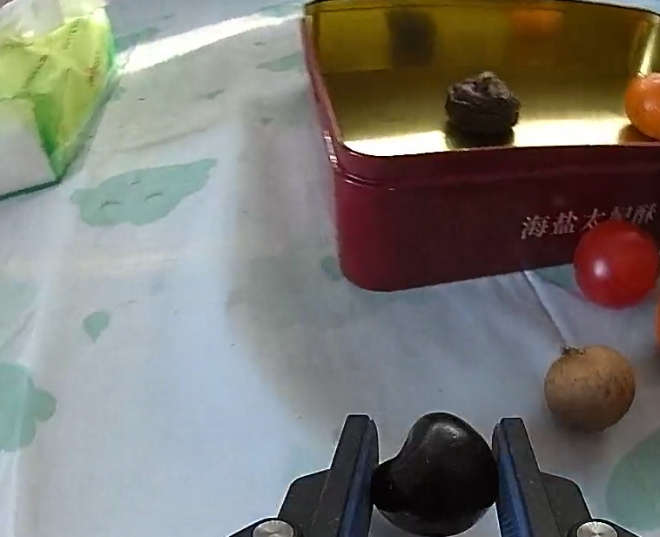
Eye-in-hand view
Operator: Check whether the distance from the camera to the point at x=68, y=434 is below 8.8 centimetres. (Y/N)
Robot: N.
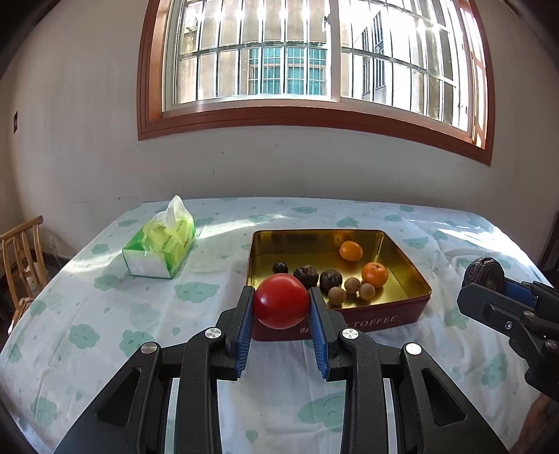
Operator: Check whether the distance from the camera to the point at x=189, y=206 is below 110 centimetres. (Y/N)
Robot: Y.
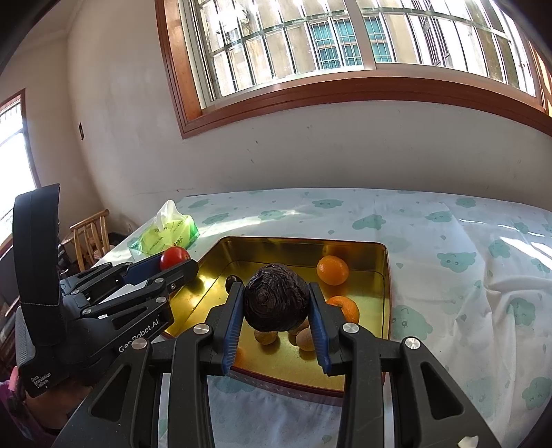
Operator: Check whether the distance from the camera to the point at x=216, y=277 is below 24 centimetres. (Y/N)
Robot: N.
